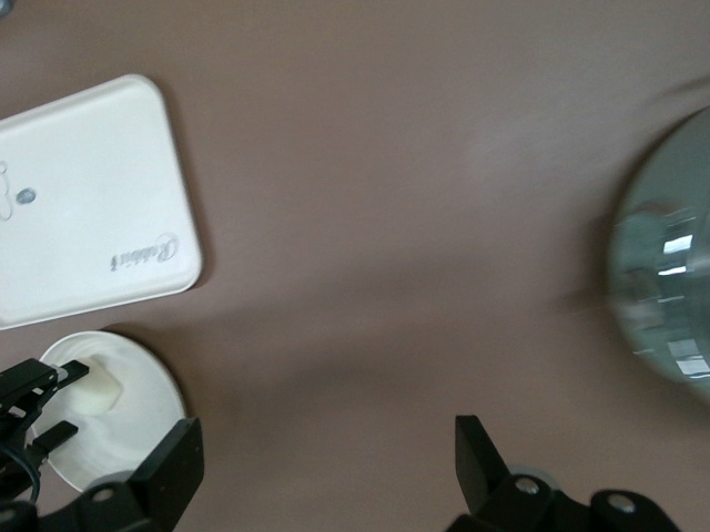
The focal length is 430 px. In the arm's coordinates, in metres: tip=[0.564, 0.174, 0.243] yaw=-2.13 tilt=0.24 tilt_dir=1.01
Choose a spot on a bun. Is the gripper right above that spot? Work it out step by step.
Bun: pixel (99, 389)
Spot straight below the gripper: (405, 303)
Offset right in the image: about -0.326 m
Offset up in the image: about -0.101 m
Image right, in the arm's axes = (cos(yaw), sin(yaw)) = (cos(-2.13), sin(-2.13)) = (-0.531, -0.848)
Image up, in the arm's axes = (-sin(yaw), cos(yaw)) = (0.848, -0.531)
Move = offset right * image right + offset up * image up = -0.326 * (-0.531, -0.848) + (-0.101) * (0.848, -0.531) = (0.087, 0.330) m
Goal = tip + move = (0.564, 0.174) + (0.087, 0.330) = (0.651, 0.504) m
Distance to move = sqrt(0.087^2 + 0.330^2) = 0.341 m
Lined up (within 0.02 m)? 0.341 >= 0.02, so no
